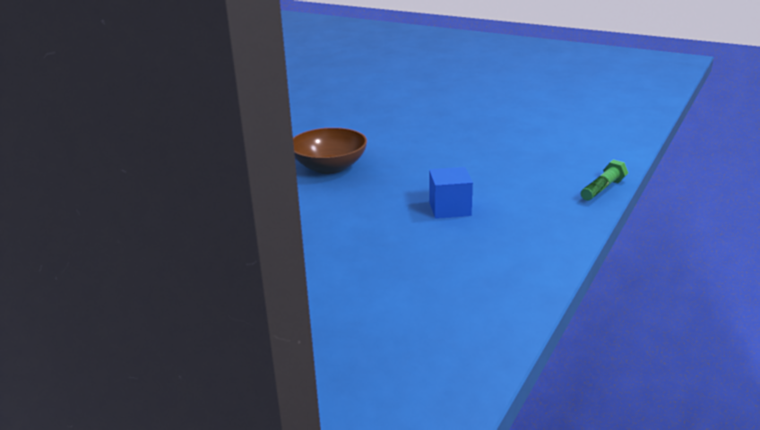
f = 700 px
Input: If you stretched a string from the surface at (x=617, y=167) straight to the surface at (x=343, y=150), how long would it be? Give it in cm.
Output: 35.3
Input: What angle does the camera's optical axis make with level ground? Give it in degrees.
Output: 29
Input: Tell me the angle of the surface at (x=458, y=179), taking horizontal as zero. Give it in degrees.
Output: 2
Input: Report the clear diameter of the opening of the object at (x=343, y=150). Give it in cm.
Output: 9.7
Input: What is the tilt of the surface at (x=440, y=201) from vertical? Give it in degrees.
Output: 0
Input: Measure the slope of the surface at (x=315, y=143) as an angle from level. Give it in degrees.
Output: 52
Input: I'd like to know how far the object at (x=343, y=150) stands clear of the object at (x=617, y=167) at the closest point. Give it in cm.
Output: 27.3
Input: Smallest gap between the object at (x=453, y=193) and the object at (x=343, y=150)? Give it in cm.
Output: 11.4
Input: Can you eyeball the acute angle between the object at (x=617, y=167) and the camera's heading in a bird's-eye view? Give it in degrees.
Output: 42
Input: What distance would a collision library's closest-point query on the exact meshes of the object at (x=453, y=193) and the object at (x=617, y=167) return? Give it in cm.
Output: 13.1
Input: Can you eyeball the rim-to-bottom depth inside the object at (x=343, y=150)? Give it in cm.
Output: 3.1
